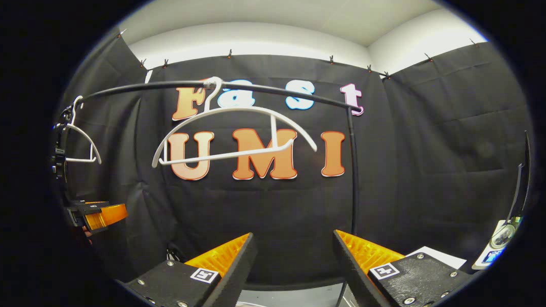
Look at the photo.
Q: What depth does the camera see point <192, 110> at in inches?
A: approximately 38.1 in
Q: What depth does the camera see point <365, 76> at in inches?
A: approximately 42.4 in
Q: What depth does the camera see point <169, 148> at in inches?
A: approximately 38.1 in
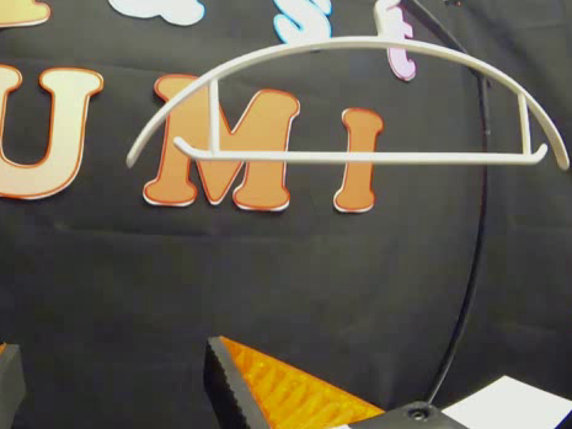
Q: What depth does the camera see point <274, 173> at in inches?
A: approximately 36.4 in
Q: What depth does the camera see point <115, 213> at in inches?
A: approximately 29.8 in
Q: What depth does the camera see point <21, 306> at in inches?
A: approximately 27.0 in
